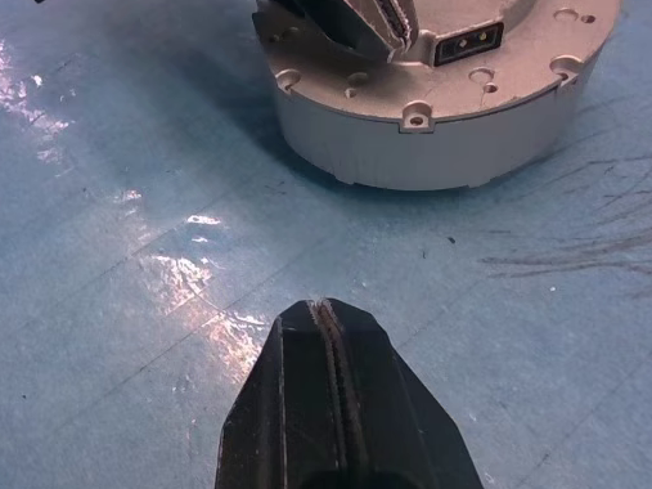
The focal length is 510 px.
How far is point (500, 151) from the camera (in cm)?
13.1
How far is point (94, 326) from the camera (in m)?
0.151
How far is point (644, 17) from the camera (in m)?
0.181
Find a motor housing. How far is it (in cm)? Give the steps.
Location: (418, 143)
Opposite edges: (270, 70), (592, 70)
Size in the image = 592 − 270 = 322 px
Actual size ≈ 8.3 cm
Depth = focal length × actual size / size in the image = 510 × 8.3 / 322 = 13.1 cm
